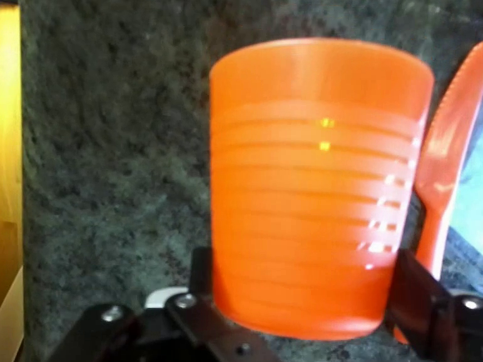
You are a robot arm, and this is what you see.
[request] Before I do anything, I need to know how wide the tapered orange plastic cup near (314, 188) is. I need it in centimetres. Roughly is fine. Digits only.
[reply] 6
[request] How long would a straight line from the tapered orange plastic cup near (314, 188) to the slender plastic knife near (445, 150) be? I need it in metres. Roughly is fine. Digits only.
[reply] 0.13
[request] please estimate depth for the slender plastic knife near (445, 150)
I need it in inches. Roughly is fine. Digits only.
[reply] 9
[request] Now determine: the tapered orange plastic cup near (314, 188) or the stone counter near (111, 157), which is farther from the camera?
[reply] stone counter
